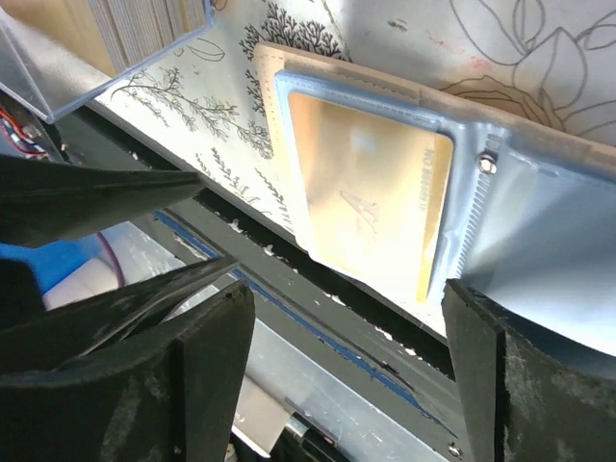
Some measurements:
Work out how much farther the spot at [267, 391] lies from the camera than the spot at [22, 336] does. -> About 18.3 inches.
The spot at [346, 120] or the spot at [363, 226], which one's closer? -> The spot at [346, 120].
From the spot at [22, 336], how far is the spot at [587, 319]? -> About 6.2 inches.
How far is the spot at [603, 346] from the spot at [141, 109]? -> About 9.2 inches.
